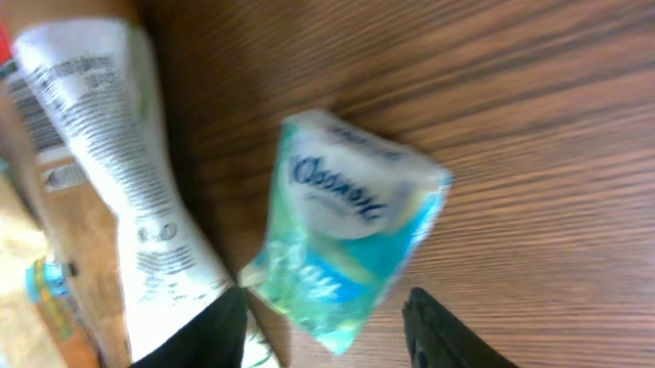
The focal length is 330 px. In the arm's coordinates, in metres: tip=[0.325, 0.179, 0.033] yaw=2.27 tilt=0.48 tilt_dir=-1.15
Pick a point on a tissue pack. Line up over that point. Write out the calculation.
Tissue pack: pixel (348, 221)
Spot straight below the gripper: (339, 284)
Error right in the picture ≈ 0.002 m
Error up in the picture ≈ 0.023 m
Picture right, in the arm's axes = (cos(yaw), sin(yaw)) = (cos(2.27), sin(2.27)) = (-0.644, 0.765)
Picture up, in the arm's axes = (-sin(yaw), cos(yaw)) = (-0.765, -0.644)
Move = error right × picture right + error up × picture up = 0.002 × (-0.644, 0.765) + 0.023 × (-0.765, -0.644) = (-0.019, -0.013) m
Target = tip + move = (0.325, 0.179) + (-0.019, -0.013) = (0.306, 0.166) m
Distance to move = √((-0.019)² + (-0.013)²) = 0.023 m
Lined up to begin with (within 0.02 m)? 0.023 ≥ 0.02, so no
